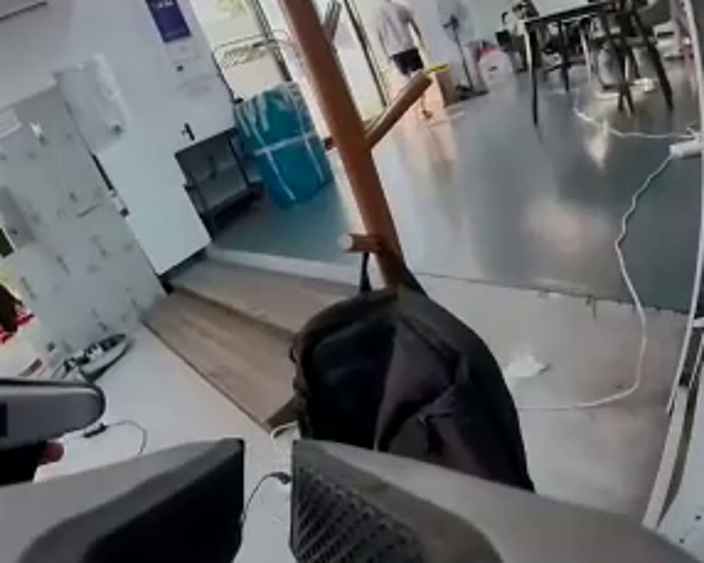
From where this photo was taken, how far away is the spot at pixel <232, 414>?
Around 4.7 feet.

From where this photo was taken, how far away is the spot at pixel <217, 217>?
Around 10.0 feet.

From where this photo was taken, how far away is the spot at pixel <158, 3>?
Around 8.4 feet.

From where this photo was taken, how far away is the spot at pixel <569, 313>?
Around 3.4 feet.

